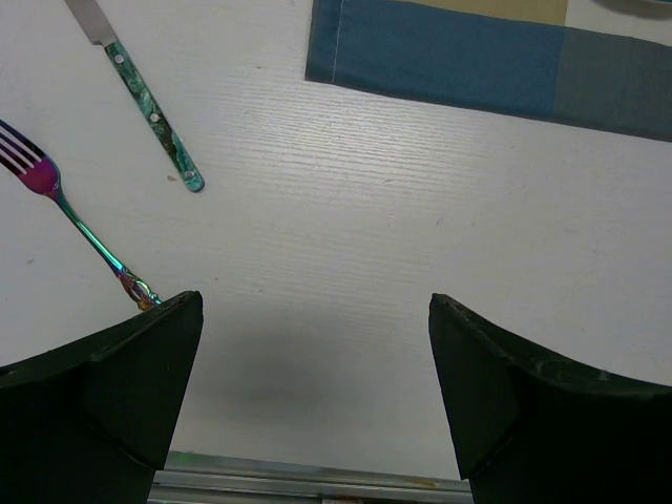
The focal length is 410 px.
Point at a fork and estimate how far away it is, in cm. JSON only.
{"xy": [22, 156], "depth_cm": 29.2}
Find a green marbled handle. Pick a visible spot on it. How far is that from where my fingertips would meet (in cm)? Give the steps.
Where the fingertips would meet: pixel (313, 302), depth ≈ 14.9 cm
Green marbled handle: pixel (118, 55), depth ≈ 28.6 cm
Ahead = object depth − fingertip depth = 28.6 − 14.9 = 13.7 cm
Right of the fingertips ≈ -14.2 cm
Down from the fingertips ≈ -15.8 cm
Total distance = √(ahead² + right² + down²) = √(13.7² + (-14.2)² + (-15.8)²) = 25.3 cm
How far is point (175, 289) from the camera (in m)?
0.307
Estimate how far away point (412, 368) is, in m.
0.320
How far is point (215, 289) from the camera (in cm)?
30.8
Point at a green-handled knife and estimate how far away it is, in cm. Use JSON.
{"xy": [91, 20], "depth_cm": 28.7}
